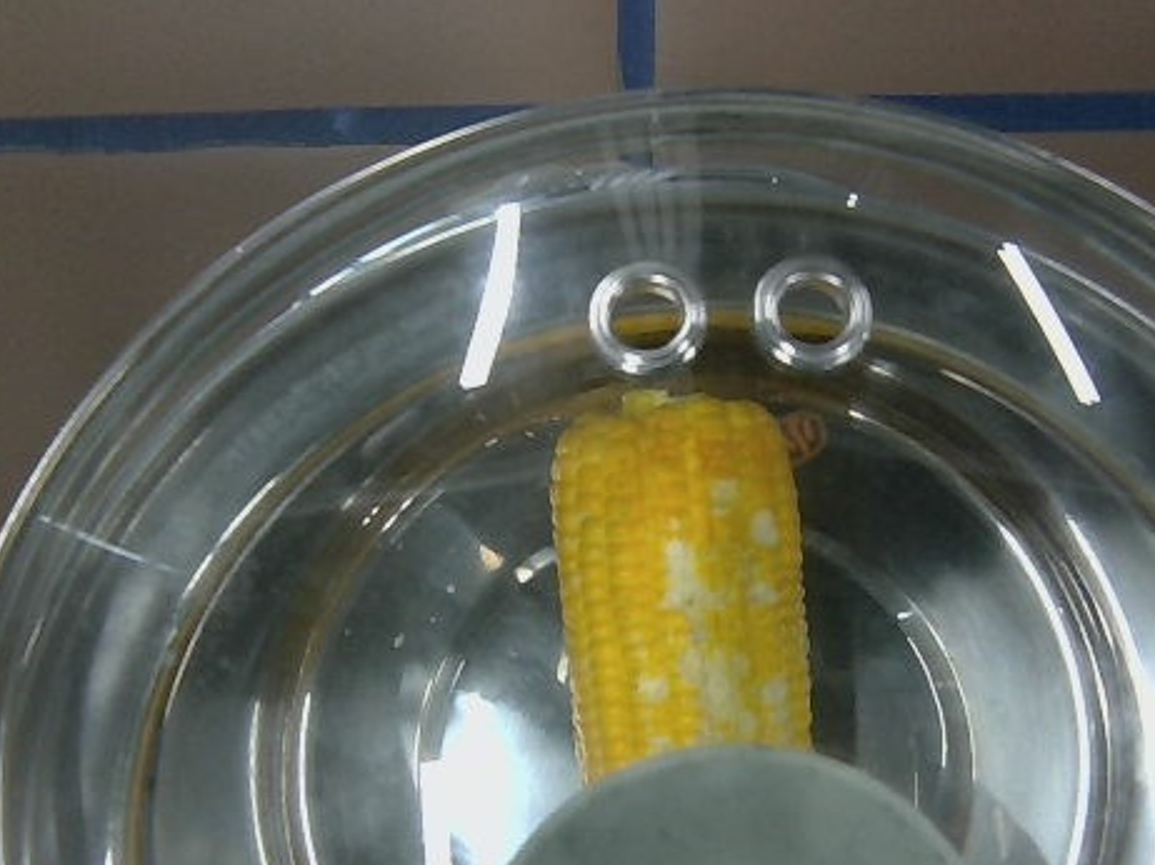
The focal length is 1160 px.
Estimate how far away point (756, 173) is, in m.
0.193
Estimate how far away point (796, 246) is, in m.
0.198
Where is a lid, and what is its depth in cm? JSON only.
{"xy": [1121, 573], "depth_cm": 23.6}
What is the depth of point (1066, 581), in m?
0.259
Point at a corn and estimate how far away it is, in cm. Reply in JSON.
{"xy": [671, 486], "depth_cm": 22.6}
